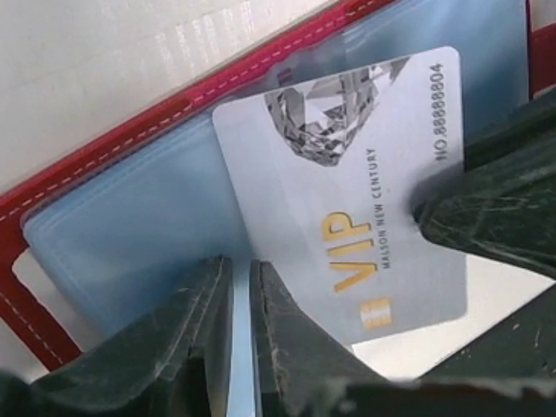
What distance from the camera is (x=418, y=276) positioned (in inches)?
6.56

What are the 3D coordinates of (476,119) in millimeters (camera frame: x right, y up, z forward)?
(56, 26, 171)

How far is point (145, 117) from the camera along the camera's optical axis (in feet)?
0.41

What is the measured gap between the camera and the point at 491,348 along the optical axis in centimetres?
26.5

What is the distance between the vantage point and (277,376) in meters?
0.07

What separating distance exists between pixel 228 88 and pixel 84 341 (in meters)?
0.07

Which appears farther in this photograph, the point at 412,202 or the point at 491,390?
the point at 412,202

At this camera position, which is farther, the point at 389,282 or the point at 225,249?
the point at 389,282

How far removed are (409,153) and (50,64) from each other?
82 millimetres

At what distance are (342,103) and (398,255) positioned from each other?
0.161 ft

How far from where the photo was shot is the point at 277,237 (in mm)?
149

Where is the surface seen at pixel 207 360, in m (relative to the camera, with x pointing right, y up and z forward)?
(-0.012, -0.026, 0.103)

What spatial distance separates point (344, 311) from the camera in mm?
169

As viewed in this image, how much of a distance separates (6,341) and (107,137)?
5.3 cm

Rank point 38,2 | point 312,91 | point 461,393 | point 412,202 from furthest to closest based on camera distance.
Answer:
point 412,202, point 312,91, point 38,2, point 461,393

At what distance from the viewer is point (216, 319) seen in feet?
0.38

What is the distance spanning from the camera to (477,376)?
27.0cm

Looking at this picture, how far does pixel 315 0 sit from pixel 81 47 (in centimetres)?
5.5

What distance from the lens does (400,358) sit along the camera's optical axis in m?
0.23

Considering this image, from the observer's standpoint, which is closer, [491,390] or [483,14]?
[491,390]

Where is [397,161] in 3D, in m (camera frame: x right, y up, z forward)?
(0.028, 0.011, 0.142)

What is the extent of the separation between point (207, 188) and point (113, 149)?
2.3cm

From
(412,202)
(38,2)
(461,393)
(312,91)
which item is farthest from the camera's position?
(412,202)
